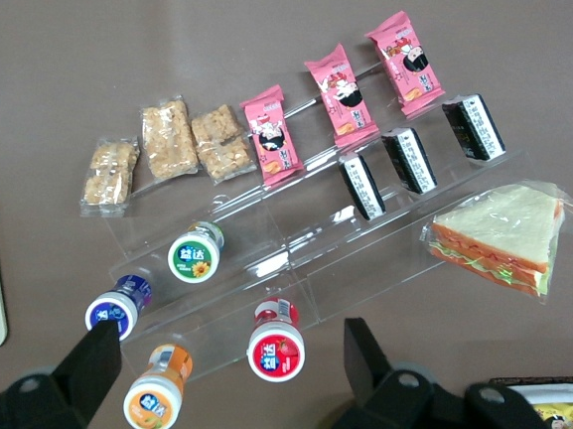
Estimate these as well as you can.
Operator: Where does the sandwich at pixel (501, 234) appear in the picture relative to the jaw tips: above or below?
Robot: above
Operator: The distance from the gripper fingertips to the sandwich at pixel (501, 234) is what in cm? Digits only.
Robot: 31.0
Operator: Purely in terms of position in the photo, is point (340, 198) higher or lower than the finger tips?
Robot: higher
